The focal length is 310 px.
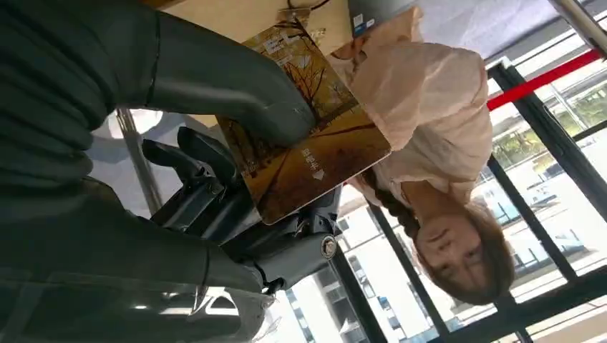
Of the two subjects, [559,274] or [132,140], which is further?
[559,274]

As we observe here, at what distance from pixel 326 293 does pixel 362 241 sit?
27.91 inches

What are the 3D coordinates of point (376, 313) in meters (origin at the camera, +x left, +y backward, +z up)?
(-0.771, -3.291, -1.492)

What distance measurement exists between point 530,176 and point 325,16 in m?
3.409

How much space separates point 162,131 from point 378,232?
2527mm

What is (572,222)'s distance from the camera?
286.6 cm

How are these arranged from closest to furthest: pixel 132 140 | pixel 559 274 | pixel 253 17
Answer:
pixel 253 17 → pixel 132 140 → pixel 559 274

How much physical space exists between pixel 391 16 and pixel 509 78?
314.7 centimetres

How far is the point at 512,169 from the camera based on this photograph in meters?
3.123

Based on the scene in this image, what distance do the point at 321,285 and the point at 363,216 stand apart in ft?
3.020

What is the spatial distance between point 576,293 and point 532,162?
1227 mm

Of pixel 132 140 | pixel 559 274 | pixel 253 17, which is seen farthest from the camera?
pixel 559 274

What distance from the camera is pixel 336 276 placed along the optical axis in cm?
348.8

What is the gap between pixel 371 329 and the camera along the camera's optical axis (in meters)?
3.246

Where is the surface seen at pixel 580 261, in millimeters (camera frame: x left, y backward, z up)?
(-2507, -2777, -792)

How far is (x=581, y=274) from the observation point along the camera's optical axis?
2.698 metres

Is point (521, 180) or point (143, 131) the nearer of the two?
point (143, 131)

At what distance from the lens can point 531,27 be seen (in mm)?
2840

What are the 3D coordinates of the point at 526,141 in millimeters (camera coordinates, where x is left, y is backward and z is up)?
(-2271, -3131, 328)

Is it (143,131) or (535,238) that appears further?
(535,238)

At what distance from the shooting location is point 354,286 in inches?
133.21

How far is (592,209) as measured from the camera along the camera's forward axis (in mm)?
2837

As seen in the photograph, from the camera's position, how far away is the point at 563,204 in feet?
9.580
